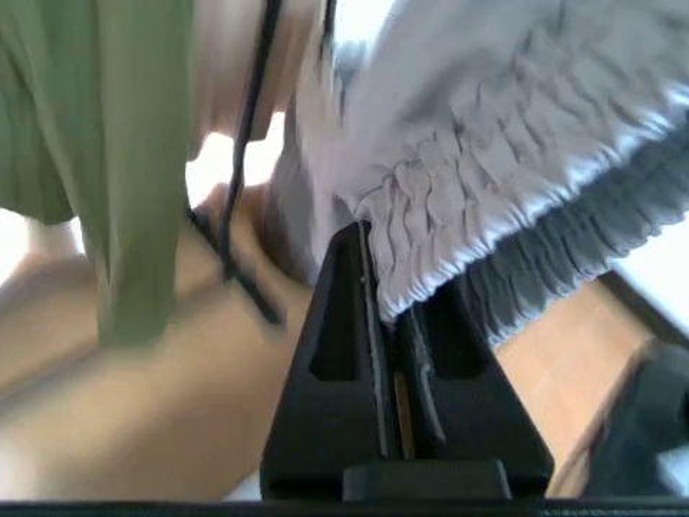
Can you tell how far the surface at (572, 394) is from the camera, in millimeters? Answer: Approximately 977 millimeters.
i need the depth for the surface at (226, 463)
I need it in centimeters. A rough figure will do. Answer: 70 centimeters, roughly.
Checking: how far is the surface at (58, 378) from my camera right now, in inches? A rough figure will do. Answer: Somewhere near 27 inches.
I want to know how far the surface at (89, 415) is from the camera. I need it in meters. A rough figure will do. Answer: It's about 0.67 meters away.
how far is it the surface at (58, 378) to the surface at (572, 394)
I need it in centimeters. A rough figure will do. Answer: My estimate is 95 centimeters.
